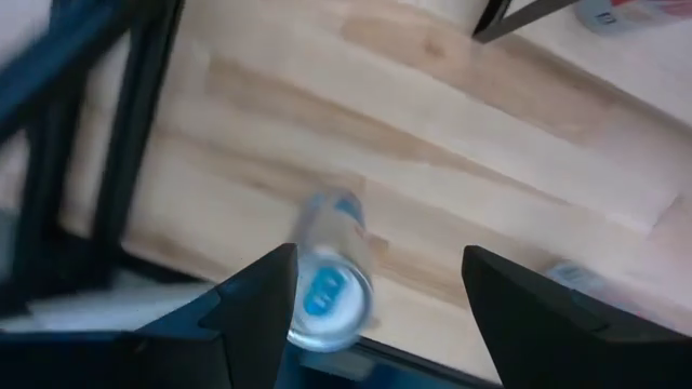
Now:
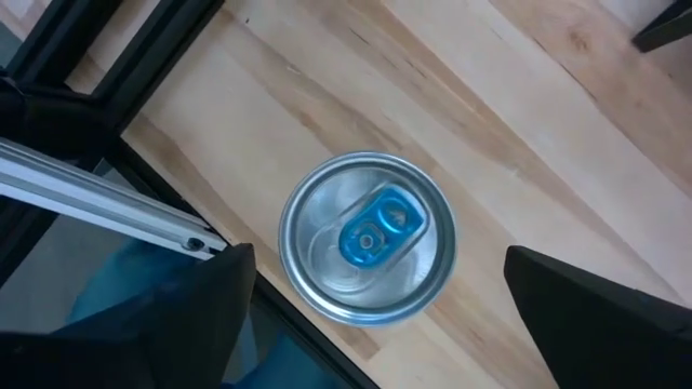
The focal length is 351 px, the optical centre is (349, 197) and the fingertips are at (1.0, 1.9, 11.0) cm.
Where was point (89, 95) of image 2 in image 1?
[87, 233]
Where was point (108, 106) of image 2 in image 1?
[107, 233]
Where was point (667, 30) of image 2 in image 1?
[501, 25]
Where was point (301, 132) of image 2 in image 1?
[256, 194]
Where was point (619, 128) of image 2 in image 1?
[487, 103]
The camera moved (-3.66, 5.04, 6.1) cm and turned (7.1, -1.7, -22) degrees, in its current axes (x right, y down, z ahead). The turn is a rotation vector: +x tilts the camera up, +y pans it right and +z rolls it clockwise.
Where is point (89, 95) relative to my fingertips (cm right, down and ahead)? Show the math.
Same point in image 1: (87, 233)
Lens distortion: small
With the camera's turn undone = (87, 233) rotated by (-7.1, 1.7, 22) degrees = (99, 177)
Shift in y = 177 - 95 = 82 px
Pixels from centre = 177 - 197 = -20 px
Depth = (focal length * move down - pixels from centre * move ahead) / shift = (351 * 5.04 - (-20) * 6.1) / 82 = (1769.04 - (-122)) / 82 = 1891.04 / 82 = 23.1 cm
Right of the camera ~ -17.4 cm
Down from the camera ~ -6.8 cm
From the fingertips = (right, down, depth) - fingertips = (-17.4, -6.8, 23.1) - (1.0, 1.9, 11.0) = (-18.4, -8.7, 12.1) cm
If I closed now, would that point be between the fingertips? no
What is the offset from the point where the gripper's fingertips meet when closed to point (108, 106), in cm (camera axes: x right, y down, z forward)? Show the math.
Same point in image 1: (107, 233)
Lens distortion: small
With the camera's turn undone = (107, 233) rotated by (-7.1, 1.7, 22) degrees = (117, 185)
Shift in y = 185 - 106 = 79 px
Pixels from centre = 185 - 197 = -12 px
Depth = (focal length * move down - pixels from centre * move ahead) / shift = (351 * 5.04 - (-12) * 6.1) / 79 = (1769.04 - (-73.2)) / 79 = 1842.24 / 79 = 23.3 cm
Right of the camera ~ -16.2 cm
Down from the camera ~ -6.1 cm
From the fingertips = (right, down, depth) - fingertips = (-16.2, -6.1, 23.3) - (1.0, 1.9, 11.0) = (-17.2, -8.0, 12.3) cm
If I closed now, would that point be between the fingertips? no
